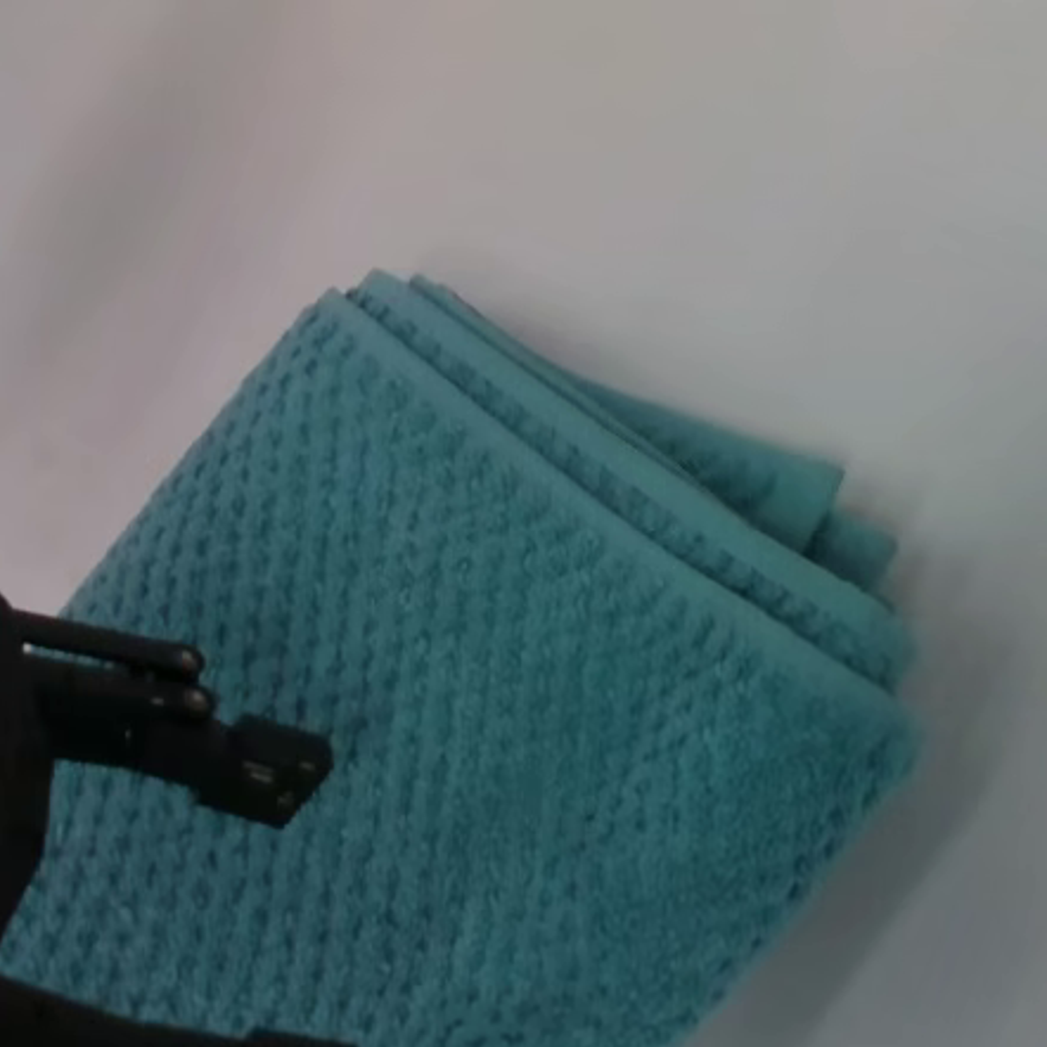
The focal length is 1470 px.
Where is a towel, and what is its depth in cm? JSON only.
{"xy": [536, 761], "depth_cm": 28.4}
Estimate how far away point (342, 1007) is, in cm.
28.1
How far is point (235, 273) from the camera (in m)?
0.337
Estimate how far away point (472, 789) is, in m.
0.284
